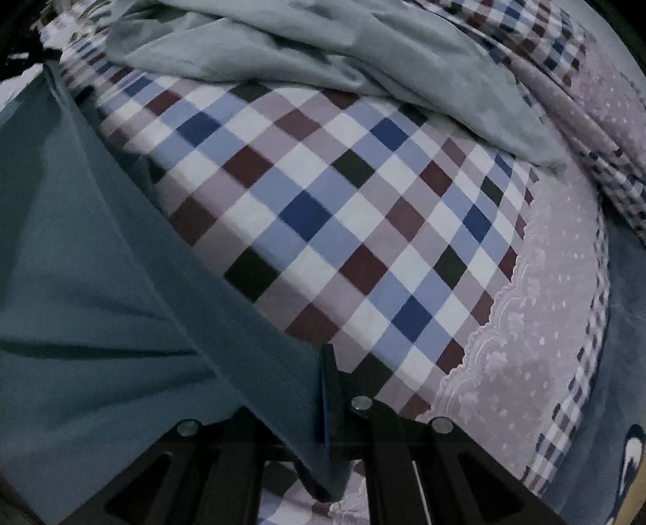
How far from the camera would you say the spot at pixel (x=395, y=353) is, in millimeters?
159
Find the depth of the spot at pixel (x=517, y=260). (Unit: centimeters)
19.4
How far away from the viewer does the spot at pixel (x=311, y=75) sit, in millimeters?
169
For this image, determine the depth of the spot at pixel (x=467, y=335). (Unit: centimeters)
17.3
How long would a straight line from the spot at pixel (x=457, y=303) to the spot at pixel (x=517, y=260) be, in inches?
3.6
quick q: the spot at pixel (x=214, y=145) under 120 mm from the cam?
No.
